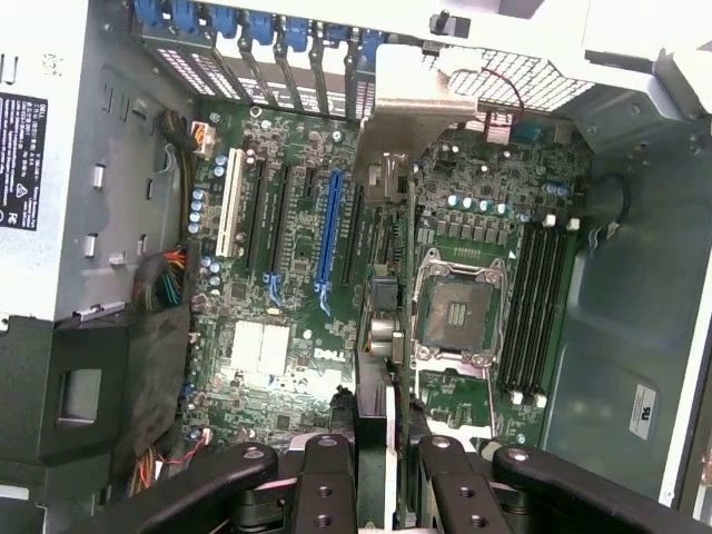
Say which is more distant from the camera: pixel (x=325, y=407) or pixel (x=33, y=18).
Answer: pixel (x=325, y=407)
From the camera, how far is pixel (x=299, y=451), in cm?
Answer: 10.9
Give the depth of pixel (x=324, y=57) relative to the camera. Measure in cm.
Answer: 24.9
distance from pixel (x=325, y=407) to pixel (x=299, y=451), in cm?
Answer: 27.2
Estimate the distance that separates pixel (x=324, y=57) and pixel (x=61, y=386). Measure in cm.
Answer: 23.0
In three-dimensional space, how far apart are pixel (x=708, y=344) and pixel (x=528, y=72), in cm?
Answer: 17.5
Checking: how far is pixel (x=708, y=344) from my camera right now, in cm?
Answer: 22.1
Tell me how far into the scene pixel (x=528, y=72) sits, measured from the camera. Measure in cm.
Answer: 25.3
